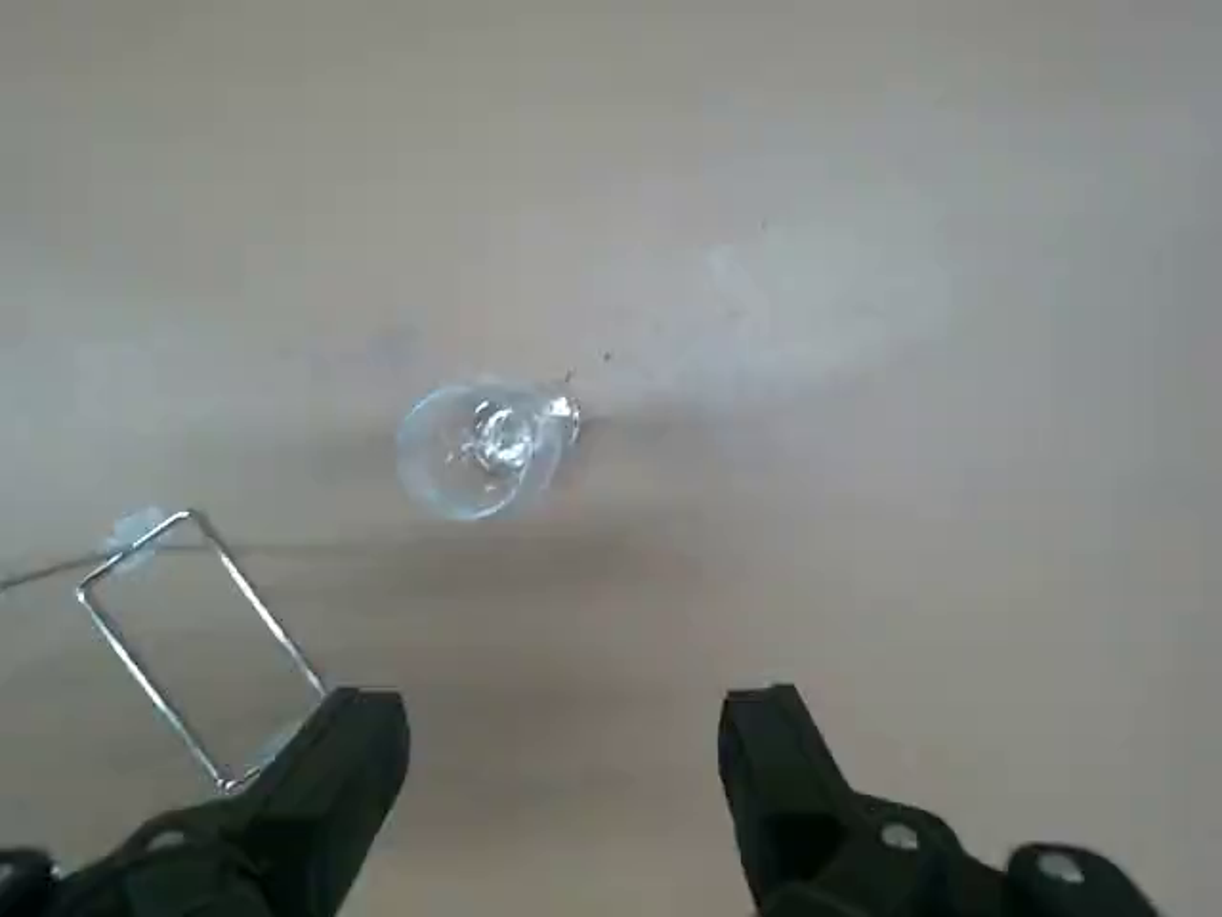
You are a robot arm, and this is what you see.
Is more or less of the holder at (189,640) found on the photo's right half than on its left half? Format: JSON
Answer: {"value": "less"}
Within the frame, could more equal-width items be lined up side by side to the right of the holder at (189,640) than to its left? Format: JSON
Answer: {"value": "yes"}
